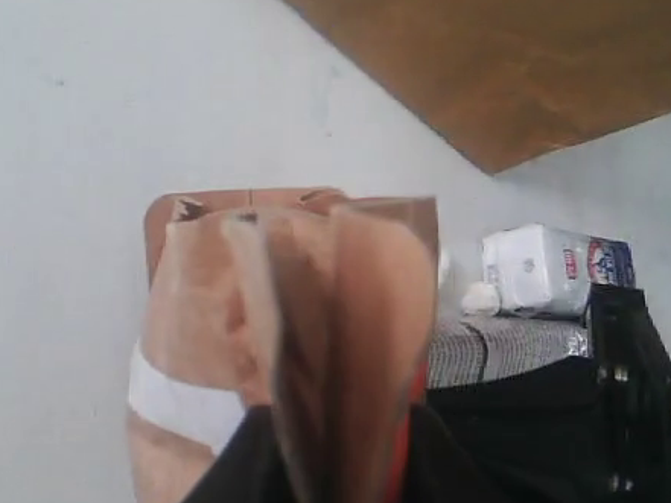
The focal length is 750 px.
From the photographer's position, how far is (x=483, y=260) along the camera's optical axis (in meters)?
0.436

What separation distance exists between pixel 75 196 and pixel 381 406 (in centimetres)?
21.9

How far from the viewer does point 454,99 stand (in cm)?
41.2

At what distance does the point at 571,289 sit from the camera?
0.400 metres

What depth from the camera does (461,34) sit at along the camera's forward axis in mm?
361

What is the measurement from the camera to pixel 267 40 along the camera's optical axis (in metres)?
0.372

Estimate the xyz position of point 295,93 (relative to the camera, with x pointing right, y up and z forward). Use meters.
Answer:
(-0.020, 0.080, 0.380)

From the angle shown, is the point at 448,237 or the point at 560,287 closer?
the point at 560,287

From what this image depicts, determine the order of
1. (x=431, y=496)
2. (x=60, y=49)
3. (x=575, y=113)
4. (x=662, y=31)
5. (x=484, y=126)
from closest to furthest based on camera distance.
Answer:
(x=431, y=496)
(x=60, y=49)
(x=662, y=31)
(x=575, y=113)
(x=484, y=126)

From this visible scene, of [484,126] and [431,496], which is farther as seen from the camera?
[484,126]

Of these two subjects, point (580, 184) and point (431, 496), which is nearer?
point (431, 496)

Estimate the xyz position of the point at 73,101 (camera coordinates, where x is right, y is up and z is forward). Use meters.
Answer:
(-0.101, 0.058, 0.292)

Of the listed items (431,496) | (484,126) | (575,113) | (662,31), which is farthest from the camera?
(484,126)

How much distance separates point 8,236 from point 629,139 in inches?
21.90

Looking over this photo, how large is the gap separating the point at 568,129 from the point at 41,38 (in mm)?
264

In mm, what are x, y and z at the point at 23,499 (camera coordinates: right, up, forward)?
(-104, -82, 249)

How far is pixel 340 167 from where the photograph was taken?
394mm

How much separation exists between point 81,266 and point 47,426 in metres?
0.059

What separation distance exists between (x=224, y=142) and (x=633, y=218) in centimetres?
42.7

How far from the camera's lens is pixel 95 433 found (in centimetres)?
27.0

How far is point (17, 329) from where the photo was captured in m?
0.259

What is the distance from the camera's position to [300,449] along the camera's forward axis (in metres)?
0.094

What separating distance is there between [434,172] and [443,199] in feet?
0.057
